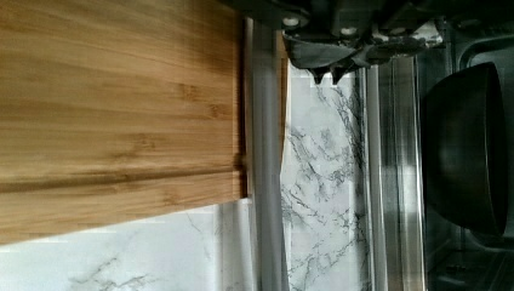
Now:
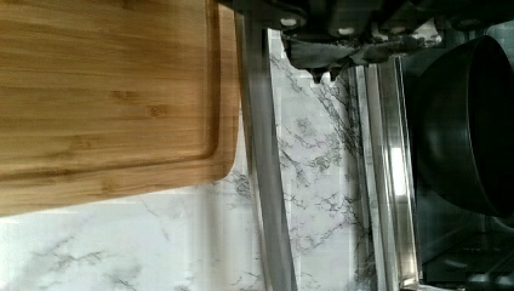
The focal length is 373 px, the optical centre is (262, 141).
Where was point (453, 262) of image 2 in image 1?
[449, 280]
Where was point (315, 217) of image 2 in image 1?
[332, 234]
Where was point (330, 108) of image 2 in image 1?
[346, 121]
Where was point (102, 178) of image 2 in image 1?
[164, 188]
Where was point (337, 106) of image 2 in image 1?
[351, 119]
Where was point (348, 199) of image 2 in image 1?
[357, 215]
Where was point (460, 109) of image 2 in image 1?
[476, 132]
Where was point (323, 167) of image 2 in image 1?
[339, 182]
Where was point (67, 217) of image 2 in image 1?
[111, 233]
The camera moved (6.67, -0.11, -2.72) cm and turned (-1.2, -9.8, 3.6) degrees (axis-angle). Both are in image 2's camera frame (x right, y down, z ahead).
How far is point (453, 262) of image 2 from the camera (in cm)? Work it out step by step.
Same point in image 1: (449, 280)
Lens distortion: small
Without the rotation = (449, 280) rotated by (1.2, 9.8, -3.6) degrees = (545, 271)
Shift in x = 545 - 453 = 92 px
Pixels from centre = 545 - 262 = 283 px
Depth = (focal length * move right - pixels from centre * move ahead) / shift = (373 * 6.67 - 283 * (-2.72)) / 92 = (2487.91 - (-769.76)) / 92 = 3257.67 / 92 = 35.4 cm
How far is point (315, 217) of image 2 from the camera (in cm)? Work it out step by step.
Same point in image 1: (332, 234)
Lens distortion: small
Without the rotation = (332, 234) rotated by (1.2, 9.8, -3.6) degrees = (406, 223)
Shift in x = 406 - 315 = 91 px
Pixels from centre = 406 - 262 = 144 px
Depth = (focal length * move right - pixels from centre * move ahead) / shift = (373 * 6.67 - 144 * (-2.72)) / 91 = (2487.91 - (-391.68)) / 91 = 2879.59 / 91 = 31.6 cm
